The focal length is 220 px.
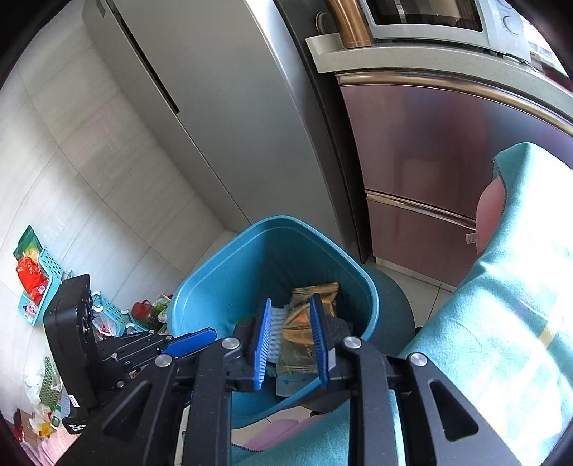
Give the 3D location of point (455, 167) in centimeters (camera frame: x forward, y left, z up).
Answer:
(32.7, -33.8, 16.4)

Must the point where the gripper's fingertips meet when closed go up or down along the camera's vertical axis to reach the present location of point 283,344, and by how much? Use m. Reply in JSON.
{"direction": "down", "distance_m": 0.075}

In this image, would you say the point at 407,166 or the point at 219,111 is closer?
the point at 407,166

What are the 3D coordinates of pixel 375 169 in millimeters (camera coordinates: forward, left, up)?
(483, -212, 193)

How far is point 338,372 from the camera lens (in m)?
0.068

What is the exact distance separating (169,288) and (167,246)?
0.974 ft

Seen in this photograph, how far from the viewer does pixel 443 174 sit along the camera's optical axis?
36.0 cm

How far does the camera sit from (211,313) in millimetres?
282

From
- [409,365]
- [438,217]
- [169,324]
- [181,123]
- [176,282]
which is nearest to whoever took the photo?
[409,365]

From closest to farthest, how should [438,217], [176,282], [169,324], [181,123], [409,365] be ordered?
[409,365] < [169,324] < [438,217] < [181,123] < [176,282]

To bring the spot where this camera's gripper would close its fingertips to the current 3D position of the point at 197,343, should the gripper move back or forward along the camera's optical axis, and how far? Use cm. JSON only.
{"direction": "forward", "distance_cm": 6.0}

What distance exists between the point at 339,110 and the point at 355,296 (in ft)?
1.466

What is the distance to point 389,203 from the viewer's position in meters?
0.534

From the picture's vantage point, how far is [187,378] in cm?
6.4

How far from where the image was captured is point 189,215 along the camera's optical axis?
123.2 centimetres

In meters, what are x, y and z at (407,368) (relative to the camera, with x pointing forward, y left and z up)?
(0.064, -0.044, -0.044)

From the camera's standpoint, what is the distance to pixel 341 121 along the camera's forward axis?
455mm

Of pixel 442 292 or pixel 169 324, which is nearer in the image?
pixel 169 324

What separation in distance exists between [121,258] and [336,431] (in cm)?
131.6

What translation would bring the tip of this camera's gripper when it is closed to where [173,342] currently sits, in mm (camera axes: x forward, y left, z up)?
(48, 112, -54)

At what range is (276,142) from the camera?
0.478 m

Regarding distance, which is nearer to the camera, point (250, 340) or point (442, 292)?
point (250, 340)

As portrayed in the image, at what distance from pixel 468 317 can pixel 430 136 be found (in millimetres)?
392

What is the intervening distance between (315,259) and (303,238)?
2.7cm

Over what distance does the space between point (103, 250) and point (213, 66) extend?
106.9 centimetres

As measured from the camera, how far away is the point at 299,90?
343mm

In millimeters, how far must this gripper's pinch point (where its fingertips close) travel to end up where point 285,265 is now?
174
